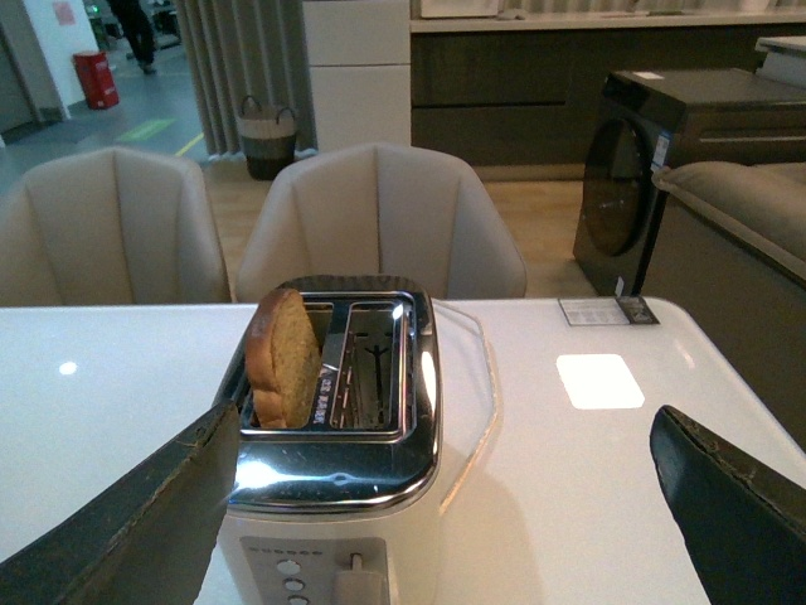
how far sideways is the toaster at [340, 441] from the tool tip
I need it in inches.
left: 1.8 inches
What's the distance to the toaster at [340, 441] from the camera position (inches)?
~11.5 inches
need the TCP aimed at the toaster at [340, 441], camera frame up or down?
down
